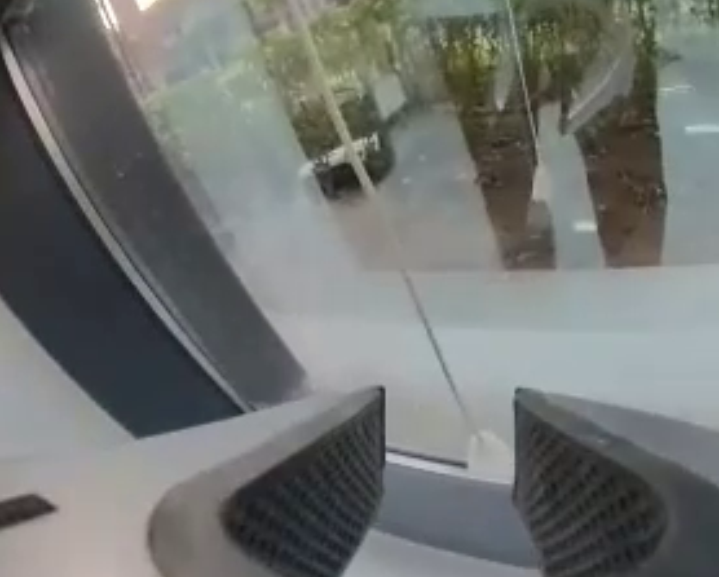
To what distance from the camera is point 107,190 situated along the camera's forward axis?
406 mm

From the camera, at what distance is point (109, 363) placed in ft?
1.48

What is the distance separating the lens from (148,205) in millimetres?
459

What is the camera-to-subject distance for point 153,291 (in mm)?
480

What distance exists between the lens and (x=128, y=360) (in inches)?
18.46

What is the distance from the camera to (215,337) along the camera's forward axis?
565 millimetres

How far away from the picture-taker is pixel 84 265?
41.0cm

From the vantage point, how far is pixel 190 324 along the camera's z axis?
1.730ft

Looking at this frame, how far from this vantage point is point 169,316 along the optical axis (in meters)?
0.50
